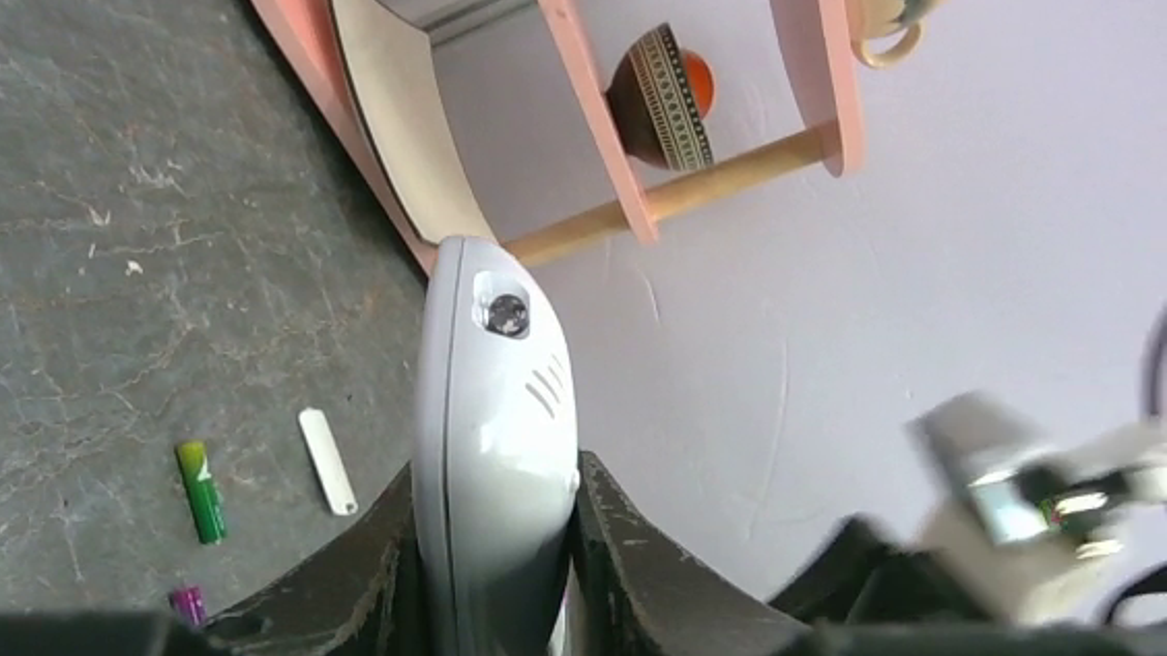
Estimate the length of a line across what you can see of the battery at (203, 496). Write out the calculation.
Real span: about 4.4 cm
Opposite edges: (188, 441), (216, 543)
Apparent span = sqrt((216 - 188)^2 + (543 - 441)^2) = 106 px
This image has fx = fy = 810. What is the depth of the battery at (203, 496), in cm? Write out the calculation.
Depth = focal length * real span / apparent span = 810 * 4.4 / 106 = 33.6 cm
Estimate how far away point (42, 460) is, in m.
0.277
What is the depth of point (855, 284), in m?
0.771
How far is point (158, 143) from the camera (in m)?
0.395
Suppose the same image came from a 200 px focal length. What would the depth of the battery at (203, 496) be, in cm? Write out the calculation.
Depth = focal length * real span / apparent span = 200 * 4.4 / 106 = 8.3 cm
